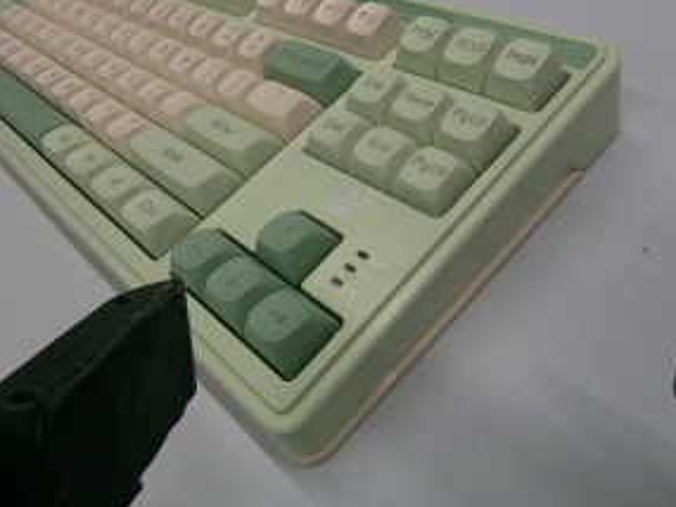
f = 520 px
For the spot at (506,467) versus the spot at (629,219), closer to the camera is the spot at (506,467).
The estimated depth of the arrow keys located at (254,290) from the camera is 13.3 centimeters.
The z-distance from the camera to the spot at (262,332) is 12.4 centimeters.
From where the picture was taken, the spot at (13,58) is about 27.2 centimeters away.
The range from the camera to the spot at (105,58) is 24.4 centimeters.
